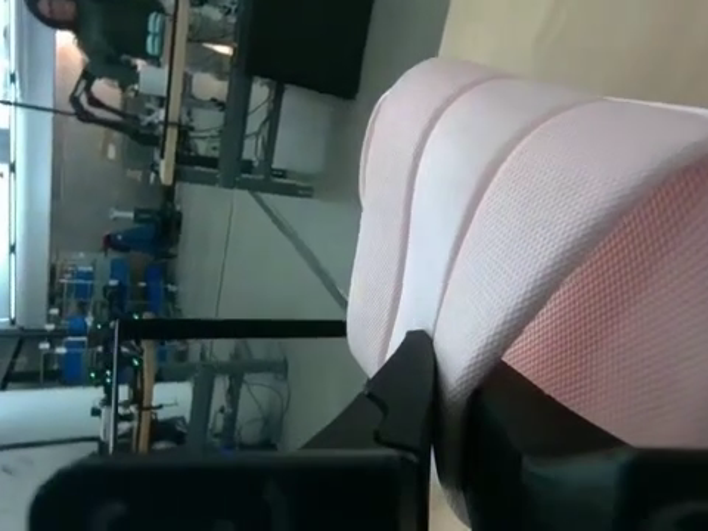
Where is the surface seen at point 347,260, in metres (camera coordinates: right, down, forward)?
(-0.029, -0.026, 2.474)

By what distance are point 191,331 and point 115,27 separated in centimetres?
290.7

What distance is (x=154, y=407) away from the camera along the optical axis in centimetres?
300.9

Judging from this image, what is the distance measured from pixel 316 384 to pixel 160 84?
1.773 meters

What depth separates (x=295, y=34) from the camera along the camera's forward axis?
2254mm

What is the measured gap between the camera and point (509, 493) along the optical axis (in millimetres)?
60

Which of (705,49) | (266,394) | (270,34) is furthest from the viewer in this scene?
(266,394)

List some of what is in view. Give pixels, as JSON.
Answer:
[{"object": "smooth ribbed strap", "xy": [432, 252]}]

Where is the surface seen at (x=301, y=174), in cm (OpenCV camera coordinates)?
(-33.1, -58.5, 313.3)

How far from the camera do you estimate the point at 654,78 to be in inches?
5.47

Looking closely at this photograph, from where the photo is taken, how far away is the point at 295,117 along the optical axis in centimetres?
326.2

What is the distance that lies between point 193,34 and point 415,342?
2.785m

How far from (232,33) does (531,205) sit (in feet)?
9.183

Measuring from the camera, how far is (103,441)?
317.0cm

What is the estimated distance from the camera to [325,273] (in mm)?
2709

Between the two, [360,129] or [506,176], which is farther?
[360,129]

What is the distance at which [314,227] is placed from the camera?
288.1 cm

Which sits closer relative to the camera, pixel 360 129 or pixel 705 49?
pixel 705 49
